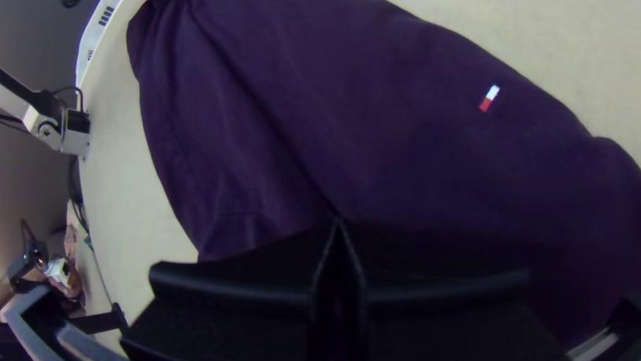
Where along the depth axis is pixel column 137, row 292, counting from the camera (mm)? 253 mm.
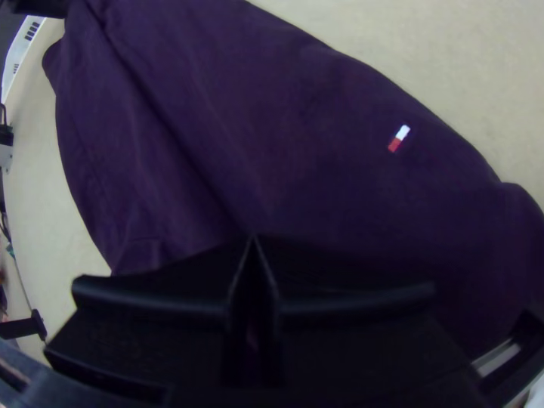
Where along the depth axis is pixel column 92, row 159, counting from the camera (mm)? 144 mm.
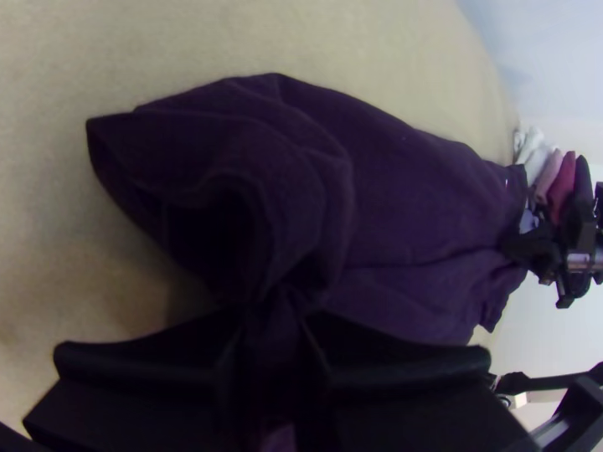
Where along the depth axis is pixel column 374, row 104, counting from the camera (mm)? 124 mm.
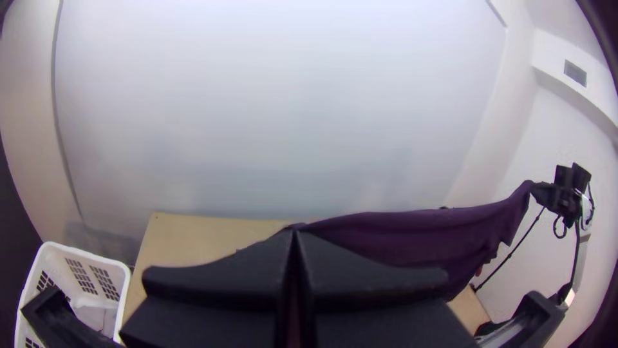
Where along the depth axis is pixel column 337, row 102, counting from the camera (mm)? 621 mm.
